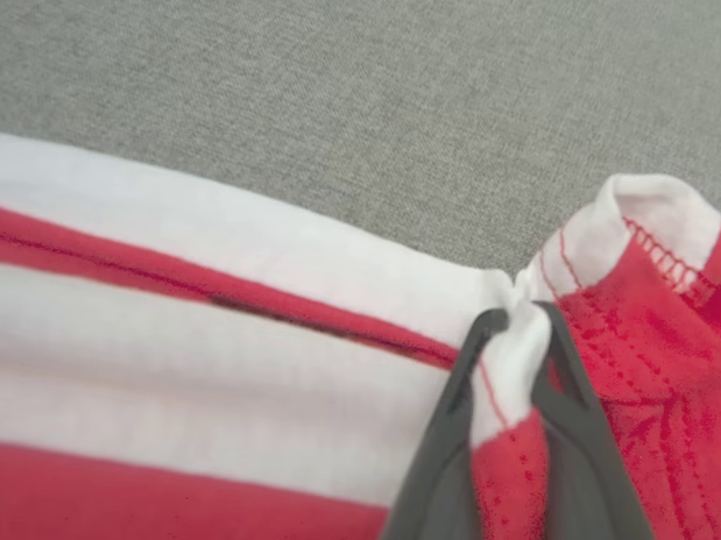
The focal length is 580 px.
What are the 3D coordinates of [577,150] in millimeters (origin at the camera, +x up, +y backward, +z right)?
(33, -151, 59)

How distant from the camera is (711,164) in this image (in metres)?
0.145

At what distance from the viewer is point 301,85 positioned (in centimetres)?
16.9

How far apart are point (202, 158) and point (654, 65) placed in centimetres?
13.6

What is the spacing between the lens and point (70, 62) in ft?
0.591

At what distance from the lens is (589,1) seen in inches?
7.32

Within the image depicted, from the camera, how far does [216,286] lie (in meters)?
0.118

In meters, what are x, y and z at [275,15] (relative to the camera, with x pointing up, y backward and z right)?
(0.077, -0.186, -0.025)

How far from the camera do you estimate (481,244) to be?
137 millimetres

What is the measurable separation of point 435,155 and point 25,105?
107 millimetres

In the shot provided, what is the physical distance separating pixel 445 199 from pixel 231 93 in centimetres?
6.7

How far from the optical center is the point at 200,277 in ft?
0.388

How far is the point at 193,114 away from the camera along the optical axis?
167mm

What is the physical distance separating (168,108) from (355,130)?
0.161ft

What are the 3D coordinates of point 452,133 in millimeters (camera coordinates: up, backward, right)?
(38, -157, 25)

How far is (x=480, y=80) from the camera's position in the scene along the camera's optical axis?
0.167 metres

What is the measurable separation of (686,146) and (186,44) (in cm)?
14.7

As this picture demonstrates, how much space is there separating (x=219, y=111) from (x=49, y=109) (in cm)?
4.2
